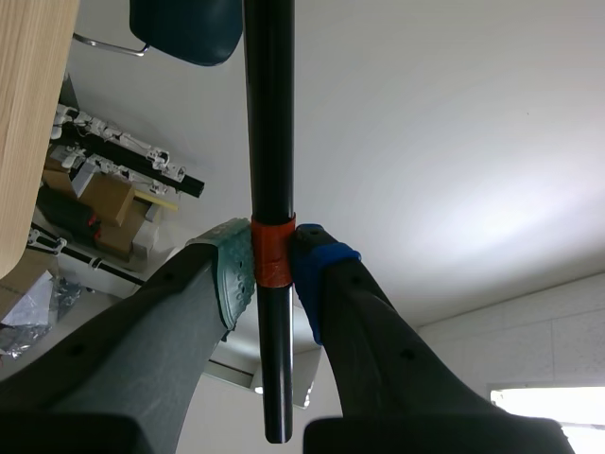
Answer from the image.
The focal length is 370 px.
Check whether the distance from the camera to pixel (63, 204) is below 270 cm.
Yes.

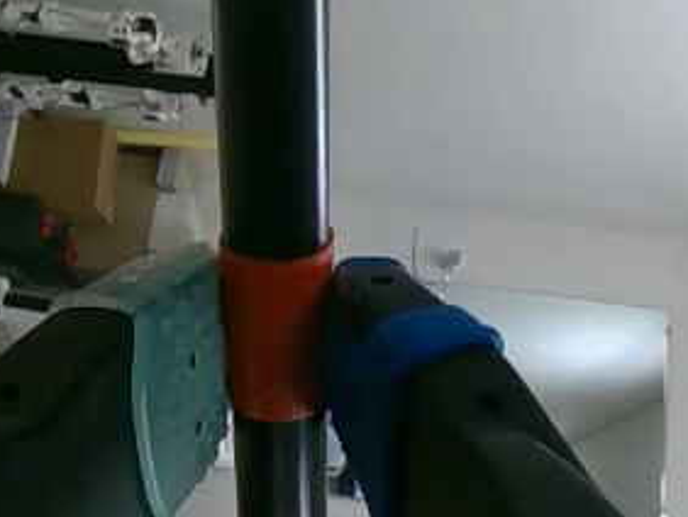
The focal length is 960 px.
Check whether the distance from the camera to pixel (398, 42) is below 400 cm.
Yes.

